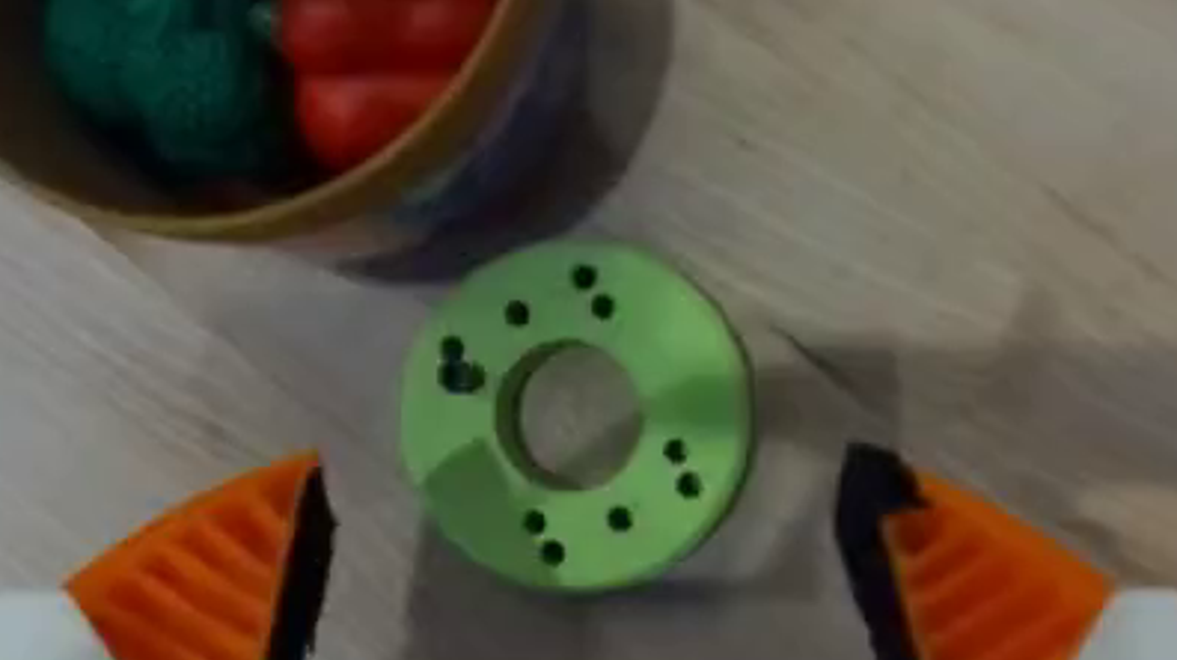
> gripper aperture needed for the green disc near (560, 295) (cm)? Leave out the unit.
8.8
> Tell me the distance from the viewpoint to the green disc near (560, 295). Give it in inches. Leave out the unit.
10.7
